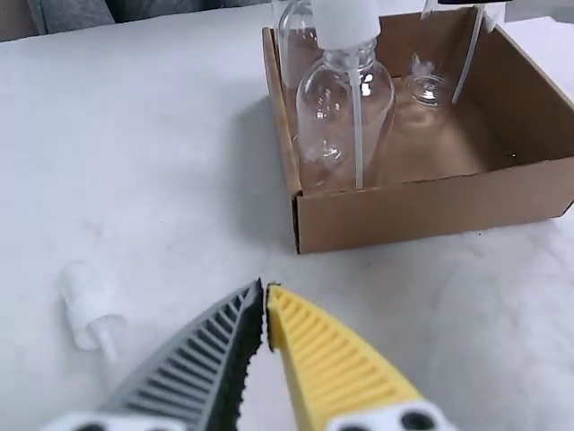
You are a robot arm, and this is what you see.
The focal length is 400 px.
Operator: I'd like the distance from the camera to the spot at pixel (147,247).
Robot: Depth: 22.5 cm.
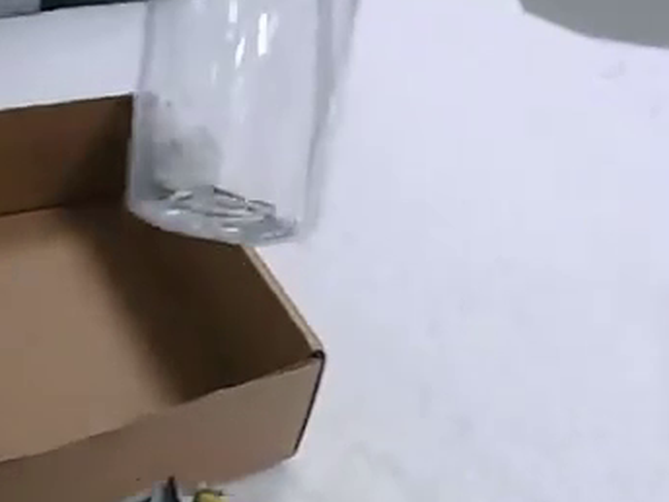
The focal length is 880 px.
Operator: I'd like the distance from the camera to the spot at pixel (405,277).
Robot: Depth: 35.9 cm.
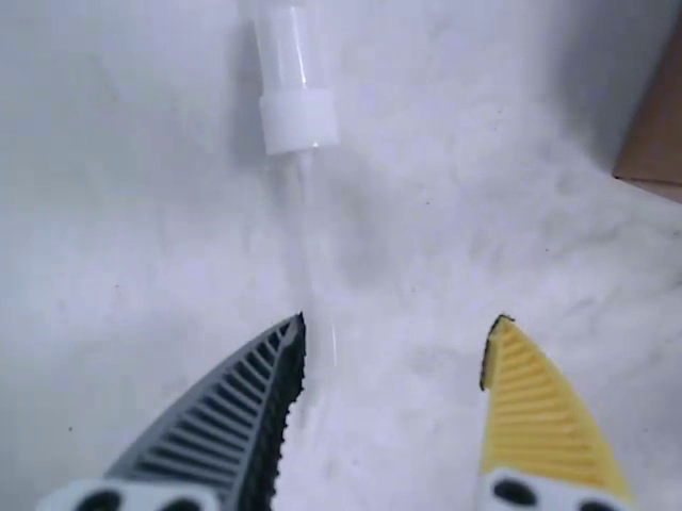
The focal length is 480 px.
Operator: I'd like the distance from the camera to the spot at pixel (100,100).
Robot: Depth: 14.9 cm.
